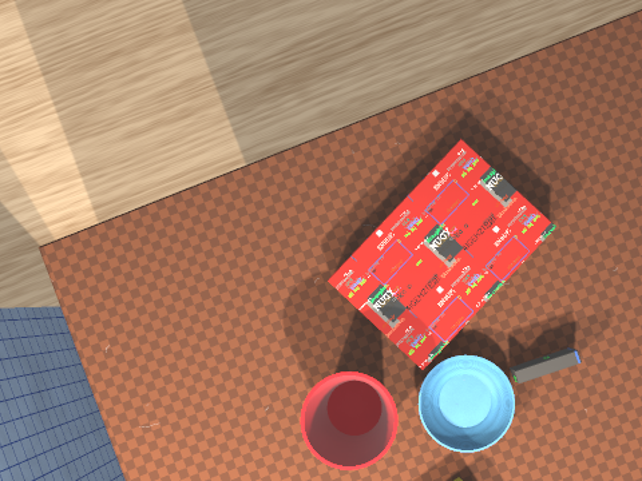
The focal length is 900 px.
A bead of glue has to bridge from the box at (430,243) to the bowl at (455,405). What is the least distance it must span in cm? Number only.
0.6
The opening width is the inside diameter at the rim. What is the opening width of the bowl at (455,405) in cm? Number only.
8.3
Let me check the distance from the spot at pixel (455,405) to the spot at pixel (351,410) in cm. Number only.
9.7
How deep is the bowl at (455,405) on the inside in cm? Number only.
2.0
